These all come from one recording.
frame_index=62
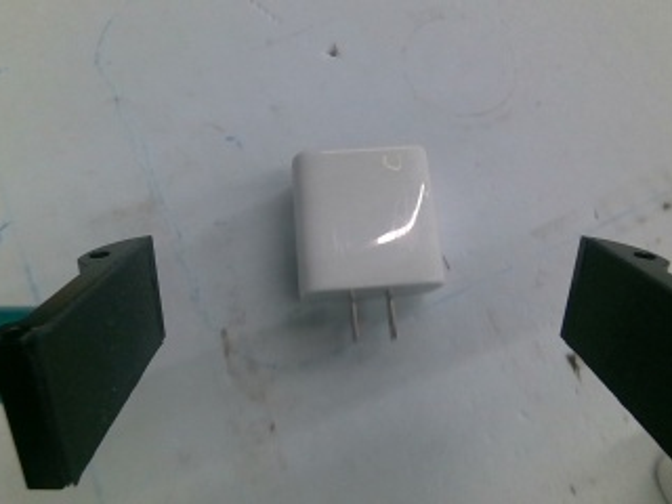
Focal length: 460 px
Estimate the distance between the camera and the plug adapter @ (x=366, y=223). 14.5 centimetres.
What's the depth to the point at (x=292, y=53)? 19.1 centimetres.
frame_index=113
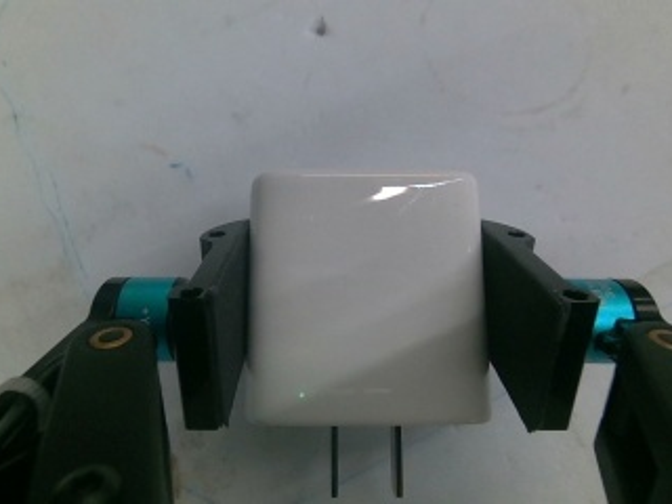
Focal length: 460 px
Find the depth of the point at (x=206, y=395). 7.6 centimetres.
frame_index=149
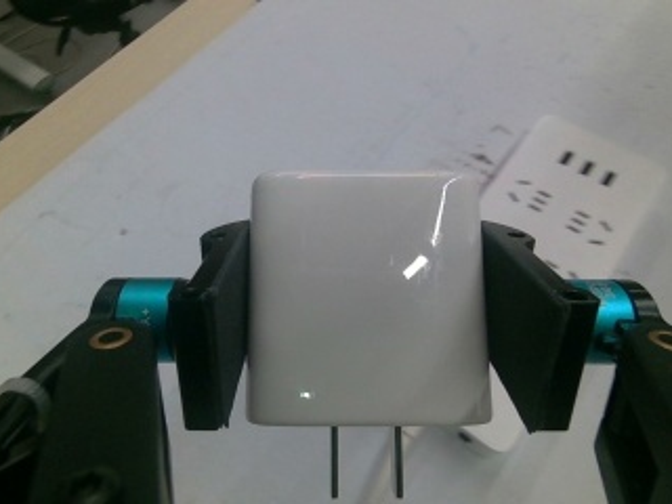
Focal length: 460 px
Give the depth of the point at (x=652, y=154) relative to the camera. 33.8 centimetres.
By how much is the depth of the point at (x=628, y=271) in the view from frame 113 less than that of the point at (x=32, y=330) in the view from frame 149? 16.9 centimetres.
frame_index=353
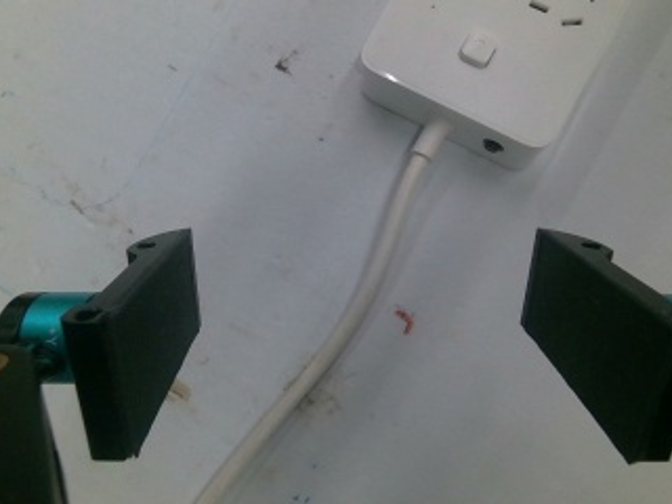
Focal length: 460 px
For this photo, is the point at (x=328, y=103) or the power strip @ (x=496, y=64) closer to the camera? The power strip @ (x=496, y=64).
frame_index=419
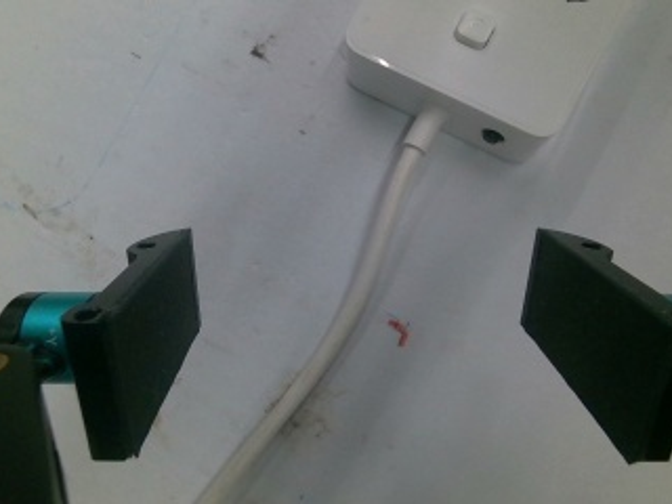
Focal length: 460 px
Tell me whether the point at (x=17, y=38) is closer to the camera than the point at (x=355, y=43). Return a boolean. False
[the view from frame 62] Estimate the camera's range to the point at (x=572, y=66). 19.8 centimetres.
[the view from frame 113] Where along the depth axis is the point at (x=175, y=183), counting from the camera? 12.5 centimetres.
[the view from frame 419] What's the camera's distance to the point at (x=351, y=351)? 18.5 centimetres.
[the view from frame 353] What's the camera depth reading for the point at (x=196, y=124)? 22.6 centimetres.
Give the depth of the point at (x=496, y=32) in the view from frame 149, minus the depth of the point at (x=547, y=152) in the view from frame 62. 21.8 centimetres.
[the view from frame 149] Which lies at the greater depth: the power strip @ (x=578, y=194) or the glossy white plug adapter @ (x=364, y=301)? The power strip.
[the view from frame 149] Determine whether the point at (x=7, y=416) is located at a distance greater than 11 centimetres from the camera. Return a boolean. False
